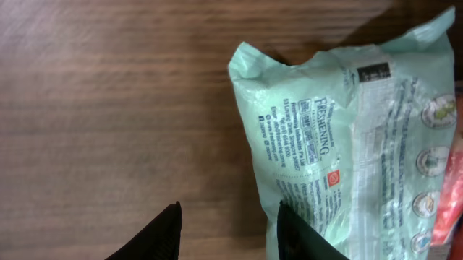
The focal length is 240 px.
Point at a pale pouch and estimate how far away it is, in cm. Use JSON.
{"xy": [361, 137], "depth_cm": 8.6}
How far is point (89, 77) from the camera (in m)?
0.093
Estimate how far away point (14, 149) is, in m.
0.101
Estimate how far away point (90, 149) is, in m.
0.104
